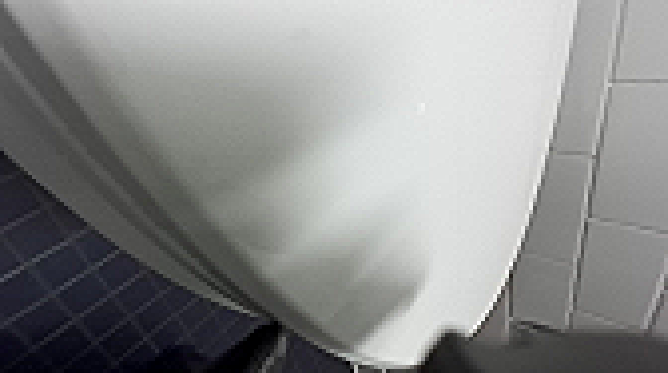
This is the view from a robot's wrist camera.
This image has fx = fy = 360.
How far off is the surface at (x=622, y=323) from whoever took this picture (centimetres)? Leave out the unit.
46.0
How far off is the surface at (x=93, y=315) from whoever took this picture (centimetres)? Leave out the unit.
50.3
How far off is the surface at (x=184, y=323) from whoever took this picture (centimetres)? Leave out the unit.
61.7
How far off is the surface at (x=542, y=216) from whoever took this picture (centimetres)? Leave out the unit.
45.6
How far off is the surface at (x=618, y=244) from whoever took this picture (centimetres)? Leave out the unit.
41.5
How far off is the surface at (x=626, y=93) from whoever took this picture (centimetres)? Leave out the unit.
34.2
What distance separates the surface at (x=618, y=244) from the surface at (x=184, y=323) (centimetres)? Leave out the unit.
64.5
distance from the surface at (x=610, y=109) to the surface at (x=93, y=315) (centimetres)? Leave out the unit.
68.5
